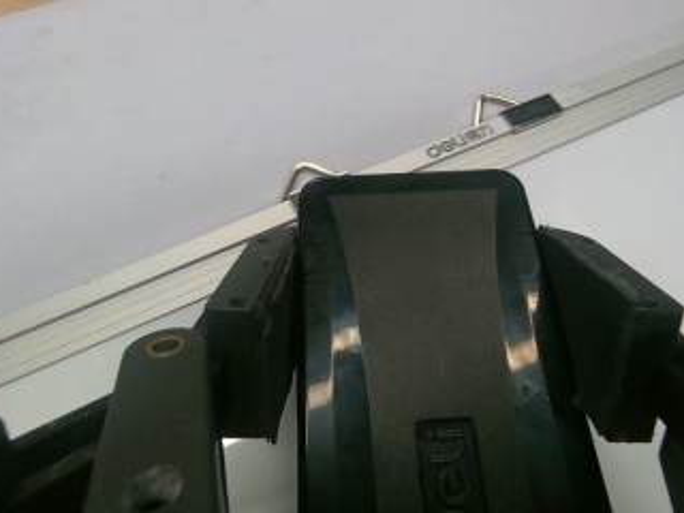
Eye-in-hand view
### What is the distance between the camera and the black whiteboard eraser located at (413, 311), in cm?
8.2

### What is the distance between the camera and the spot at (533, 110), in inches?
5.4

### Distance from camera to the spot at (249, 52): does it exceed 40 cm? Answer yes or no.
no

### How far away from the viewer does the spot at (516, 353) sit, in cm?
7.8

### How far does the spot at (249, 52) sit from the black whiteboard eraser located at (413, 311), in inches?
5.4

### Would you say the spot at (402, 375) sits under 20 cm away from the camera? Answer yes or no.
yes

